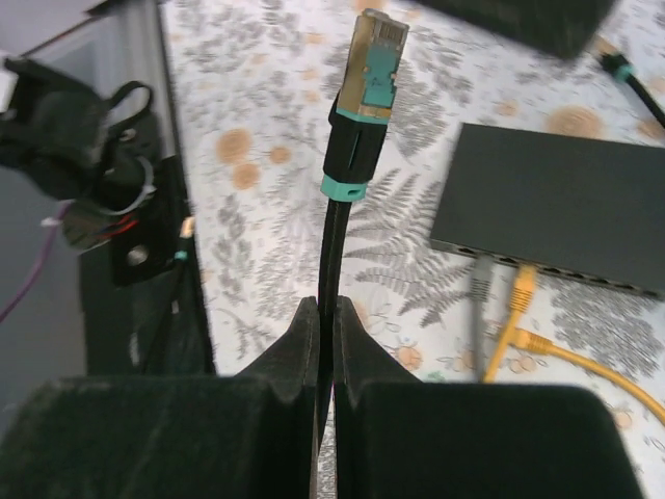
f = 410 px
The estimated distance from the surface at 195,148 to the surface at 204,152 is 1.3 centimeters.
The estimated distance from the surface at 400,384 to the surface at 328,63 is 42.5 centimeters.
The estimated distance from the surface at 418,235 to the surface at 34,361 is 39.0 centimeters.
